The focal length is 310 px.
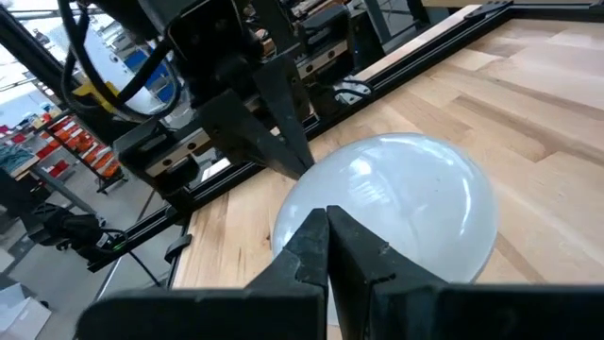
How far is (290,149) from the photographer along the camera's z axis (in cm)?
17.9

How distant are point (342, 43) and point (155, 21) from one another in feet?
0.411

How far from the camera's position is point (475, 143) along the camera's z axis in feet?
1.203

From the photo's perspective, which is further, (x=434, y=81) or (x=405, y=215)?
(x=434, y=81)

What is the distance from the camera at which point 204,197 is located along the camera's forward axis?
63.4 cm

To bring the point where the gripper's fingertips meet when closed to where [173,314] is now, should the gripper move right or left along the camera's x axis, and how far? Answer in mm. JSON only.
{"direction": "left", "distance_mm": 25}

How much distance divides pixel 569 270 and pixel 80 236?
765 mm

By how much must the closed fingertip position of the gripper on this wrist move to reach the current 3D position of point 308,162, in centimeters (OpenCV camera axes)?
(-0.7, -2.2, 6.4)

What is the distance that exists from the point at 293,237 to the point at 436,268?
0.205ft

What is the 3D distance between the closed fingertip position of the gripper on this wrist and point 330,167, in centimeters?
4.8

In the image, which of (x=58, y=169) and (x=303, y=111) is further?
(x=58, y=169)

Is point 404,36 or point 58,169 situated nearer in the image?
point 404,36

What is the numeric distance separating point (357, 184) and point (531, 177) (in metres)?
0.246

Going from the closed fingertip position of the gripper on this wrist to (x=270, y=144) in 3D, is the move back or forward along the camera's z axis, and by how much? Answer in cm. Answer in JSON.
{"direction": "forward", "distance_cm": 7.3}

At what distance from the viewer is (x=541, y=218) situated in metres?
0.258

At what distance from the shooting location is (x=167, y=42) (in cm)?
17.9

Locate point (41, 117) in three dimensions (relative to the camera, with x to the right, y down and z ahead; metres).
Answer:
(-3.147, -0.627, 3.704)

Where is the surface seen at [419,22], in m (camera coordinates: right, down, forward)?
(1.126, -1.400, 2.916)

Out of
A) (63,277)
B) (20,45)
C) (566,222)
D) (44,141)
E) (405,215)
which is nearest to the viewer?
(405,215)

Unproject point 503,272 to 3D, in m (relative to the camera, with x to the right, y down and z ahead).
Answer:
(0.160, 0.082, 0.242)

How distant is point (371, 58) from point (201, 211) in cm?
225.7

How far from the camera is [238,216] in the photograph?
53.0cm

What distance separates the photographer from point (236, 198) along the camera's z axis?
589mm

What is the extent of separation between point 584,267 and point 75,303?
2.974 meters

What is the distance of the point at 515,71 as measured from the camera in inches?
16.91

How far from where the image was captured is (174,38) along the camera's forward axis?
17.4 centimetres

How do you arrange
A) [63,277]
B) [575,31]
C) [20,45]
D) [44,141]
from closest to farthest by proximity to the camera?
[575,31] → [20,45] → [63,277] → [44,141]
